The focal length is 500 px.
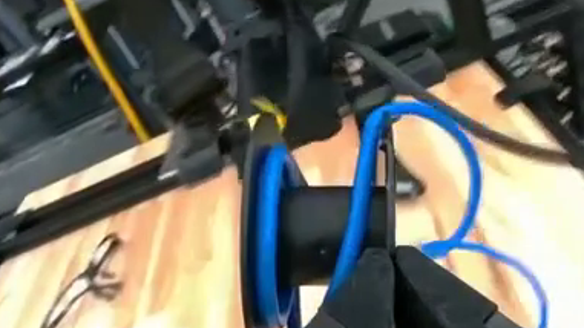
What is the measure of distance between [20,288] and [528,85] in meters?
0.678

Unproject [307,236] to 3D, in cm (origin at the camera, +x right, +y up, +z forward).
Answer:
(0.4, -1.9, 12.6)

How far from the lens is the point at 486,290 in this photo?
360 millimetres

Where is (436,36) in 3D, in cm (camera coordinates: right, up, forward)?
(19.5, 17.2, 66.0)

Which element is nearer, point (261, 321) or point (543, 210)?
point (261, 321)

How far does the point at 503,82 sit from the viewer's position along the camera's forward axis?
1.808 ft

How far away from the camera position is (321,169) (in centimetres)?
57.9

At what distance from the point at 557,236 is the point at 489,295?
0.241 ft

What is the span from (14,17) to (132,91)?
4.163 ft

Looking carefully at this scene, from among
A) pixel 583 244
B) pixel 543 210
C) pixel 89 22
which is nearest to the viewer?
pixel 583 244

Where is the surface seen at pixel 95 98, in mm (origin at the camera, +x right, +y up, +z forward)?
(-1345, 445, 3594)

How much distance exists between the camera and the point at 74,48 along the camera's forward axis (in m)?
1.929

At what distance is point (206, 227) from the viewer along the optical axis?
591 mm

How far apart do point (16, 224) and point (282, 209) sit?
785 mm

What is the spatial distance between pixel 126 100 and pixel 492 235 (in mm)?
842

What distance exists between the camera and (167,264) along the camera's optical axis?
571 mm

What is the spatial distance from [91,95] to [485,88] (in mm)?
3439

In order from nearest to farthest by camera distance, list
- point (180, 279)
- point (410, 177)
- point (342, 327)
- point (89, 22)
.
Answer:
point (342, 327) → point (410, 177) → point (180, 279) → point (89, 22)

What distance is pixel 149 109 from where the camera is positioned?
1.070 meters

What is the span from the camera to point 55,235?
736 mm

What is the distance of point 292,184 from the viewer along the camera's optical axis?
5.37 inches

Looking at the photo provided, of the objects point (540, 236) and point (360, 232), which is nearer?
point (360, 232)

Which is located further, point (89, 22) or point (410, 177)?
point (89, 22)
